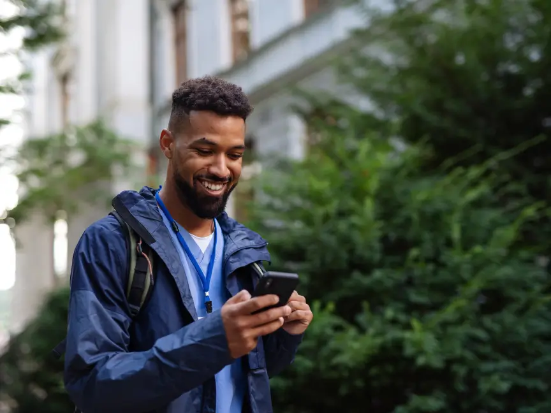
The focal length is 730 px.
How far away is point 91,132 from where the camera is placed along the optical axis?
55.1 ft

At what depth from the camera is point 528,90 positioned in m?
7.02

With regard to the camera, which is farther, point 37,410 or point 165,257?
point 37,410

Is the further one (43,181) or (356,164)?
(43,181)

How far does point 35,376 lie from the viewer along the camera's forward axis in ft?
31.5

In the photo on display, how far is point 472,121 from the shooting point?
6984 mm

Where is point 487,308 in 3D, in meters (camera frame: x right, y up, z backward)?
(1.70, -0.82, -5.88)

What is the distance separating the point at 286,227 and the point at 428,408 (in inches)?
75.1

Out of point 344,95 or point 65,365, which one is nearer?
point 65,365

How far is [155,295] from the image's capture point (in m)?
2.05

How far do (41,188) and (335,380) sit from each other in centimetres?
1080

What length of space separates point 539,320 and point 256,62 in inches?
407

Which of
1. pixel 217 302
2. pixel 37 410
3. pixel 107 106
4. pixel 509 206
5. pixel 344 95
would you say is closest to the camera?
pixel 217 302

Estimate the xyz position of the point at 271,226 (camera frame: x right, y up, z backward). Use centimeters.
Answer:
(-3, -17, -632)

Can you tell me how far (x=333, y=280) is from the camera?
5.90 metres

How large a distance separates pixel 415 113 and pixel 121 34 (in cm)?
1497

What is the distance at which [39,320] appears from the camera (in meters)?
9.89

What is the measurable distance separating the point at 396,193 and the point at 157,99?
48.3 ft

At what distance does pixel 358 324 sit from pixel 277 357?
3.42 m

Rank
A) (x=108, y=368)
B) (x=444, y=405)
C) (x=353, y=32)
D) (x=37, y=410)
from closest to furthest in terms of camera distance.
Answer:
(x=108, y=368)
(x=444, y=405)
(x=353, y=32)
(x=37, y=410)

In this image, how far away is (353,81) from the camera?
24.4 feet

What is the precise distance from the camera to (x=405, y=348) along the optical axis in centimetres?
510

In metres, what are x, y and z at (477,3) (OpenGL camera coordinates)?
(1.94, 1.95, -7.03)
